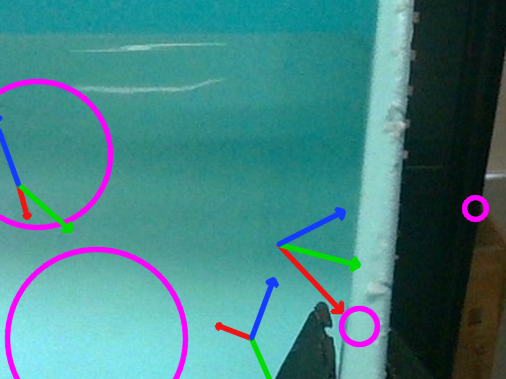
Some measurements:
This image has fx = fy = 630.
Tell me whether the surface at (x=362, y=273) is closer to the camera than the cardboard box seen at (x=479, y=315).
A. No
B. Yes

B. Yes

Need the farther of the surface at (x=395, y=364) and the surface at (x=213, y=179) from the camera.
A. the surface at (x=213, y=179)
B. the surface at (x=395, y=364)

A. the surface at (x=213, y=179)

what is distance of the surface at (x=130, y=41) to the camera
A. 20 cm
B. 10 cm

A. 20 cm

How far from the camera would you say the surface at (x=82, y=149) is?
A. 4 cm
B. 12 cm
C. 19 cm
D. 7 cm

C. 19 cm

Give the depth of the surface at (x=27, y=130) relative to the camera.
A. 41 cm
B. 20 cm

B. 20 cm

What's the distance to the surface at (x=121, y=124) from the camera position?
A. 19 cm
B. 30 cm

A. 19 cm

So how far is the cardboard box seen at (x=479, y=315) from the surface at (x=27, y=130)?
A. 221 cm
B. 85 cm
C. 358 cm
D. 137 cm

B. 85 cm

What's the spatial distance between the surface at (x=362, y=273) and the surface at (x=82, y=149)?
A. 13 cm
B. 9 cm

A. 13 cm

